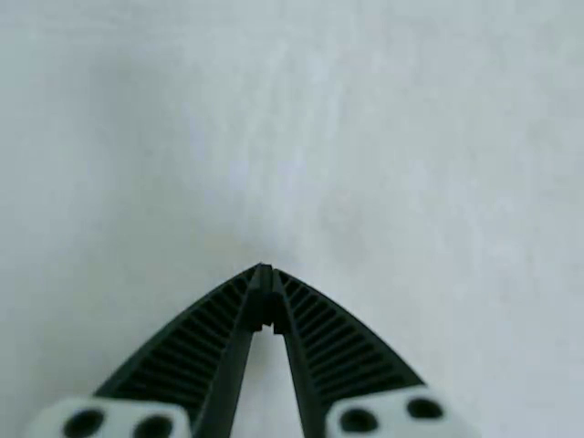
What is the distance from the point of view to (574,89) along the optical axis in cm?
13.3

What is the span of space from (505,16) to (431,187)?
0.208ft

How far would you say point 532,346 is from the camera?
0.13 m

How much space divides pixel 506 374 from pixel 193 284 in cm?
10.8

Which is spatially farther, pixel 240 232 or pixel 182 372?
pixel 240 232

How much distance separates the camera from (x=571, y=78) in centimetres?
13.4

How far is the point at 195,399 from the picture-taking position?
8.0cm

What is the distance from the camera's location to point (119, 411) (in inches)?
2.79

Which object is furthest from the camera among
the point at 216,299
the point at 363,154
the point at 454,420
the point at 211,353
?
the point at 363,154

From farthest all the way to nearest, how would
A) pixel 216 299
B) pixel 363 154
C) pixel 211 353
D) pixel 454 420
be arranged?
1. pixel 363 154
2. pixel 216 299
3. pixel 211 353
4. pixel 454 420

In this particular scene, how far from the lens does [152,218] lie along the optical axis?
0.521ft

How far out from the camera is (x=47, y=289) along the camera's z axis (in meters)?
0.16

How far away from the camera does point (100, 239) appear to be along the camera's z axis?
0.16 metres

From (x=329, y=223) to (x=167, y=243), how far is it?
62 millimetres

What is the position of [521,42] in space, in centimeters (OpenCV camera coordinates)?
(7.7, -5.9, 13.8)

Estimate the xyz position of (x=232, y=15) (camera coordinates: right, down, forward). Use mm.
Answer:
(-24, -79, 161)

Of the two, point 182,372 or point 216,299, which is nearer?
point 182,372

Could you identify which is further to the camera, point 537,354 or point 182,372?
point 537,354

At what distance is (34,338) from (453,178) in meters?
0.17

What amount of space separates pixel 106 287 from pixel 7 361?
2.07 inches

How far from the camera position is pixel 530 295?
0.425ft

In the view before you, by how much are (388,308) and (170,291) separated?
0.260ft

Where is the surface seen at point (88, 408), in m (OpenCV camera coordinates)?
(-0.036, 0.033, 0.072)
